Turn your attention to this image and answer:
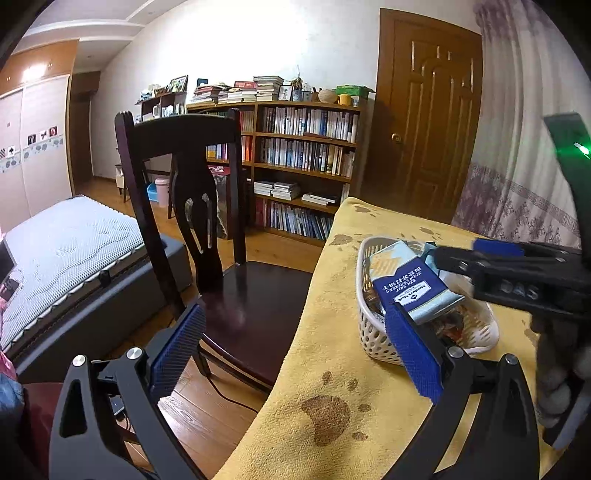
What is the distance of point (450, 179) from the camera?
1413mm

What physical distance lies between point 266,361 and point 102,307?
768mm

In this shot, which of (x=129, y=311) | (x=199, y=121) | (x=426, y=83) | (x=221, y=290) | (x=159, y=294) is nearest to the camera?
(x=199, y=121)

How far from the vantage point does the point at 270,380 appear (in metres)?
0.446

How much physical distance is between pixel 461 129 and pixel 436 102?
0.926 feet

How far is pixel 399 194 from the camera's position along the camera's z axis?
164.3 centimetres

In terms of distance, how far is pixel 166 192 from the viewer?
2.205 metres

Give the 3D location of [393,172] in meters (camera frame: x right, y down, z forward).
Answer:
(0.774, -0.539, 1.592)

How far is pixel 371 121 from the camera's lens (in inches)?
58.12

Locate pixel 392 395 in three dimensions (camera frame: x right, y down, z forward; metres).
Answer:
(0.091, 0.141, 0.159)

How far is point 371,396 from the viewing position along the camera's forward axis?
6.27 inches

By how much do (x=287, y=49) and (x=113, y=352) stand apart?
2.416 meters

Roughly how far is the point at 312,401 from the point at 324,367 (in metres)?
0.036

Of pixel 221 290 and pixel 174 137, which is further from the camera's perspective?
pixel 221 290

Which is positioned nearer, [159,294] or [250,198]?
[159,294]

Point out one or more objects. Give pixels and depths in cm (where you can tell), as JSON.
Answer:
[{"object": "yellow cloth", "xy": [325, 369], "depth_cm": 17.4}, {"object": "white perforated plastic basket", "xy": [373, 336], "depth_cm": 16.5}, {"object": "bed", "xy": [62, 243]}, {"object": "dark wooden chair", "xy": [192, 177], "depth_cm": 54.5}, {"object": "brown door", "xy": [432, 110], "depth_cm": 125.0}, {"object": "bookshelf", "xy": [306, 147], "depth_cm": 161.5}]

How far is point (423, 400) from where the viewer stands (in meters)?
0.150

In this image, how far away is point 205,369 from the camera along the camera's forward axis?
2.501 feet
